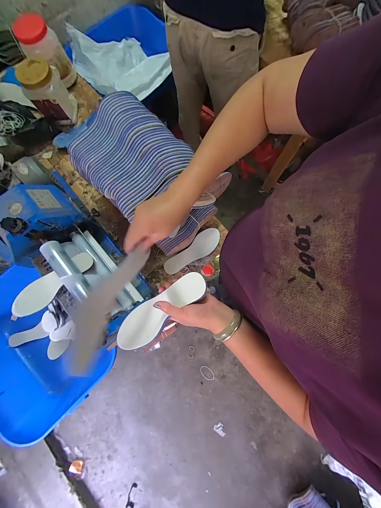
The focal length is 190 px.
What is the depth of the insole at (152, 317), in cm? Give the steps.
Endpoints: (117, 346), (200, 275)
True size ≈ 23.1 cm
Size in the image = √((200 − 117)² + (346 − 275)²) = 109 px
Distance from the camera = focal length × true size / size in the image = 190 × 23.1 / 109 = 40.3 cm
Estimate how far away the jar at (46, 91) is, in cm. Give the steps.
Endpoints: (25, 59), (68, 124)
True size ≈ 31.5 cm
Size in the image = √((68 − 25)² + (124 − 59)²) = 78 px
Distance from the camera = focal length × true size / size in the image = 190 × 31.5 / 78 = 76.7 cm
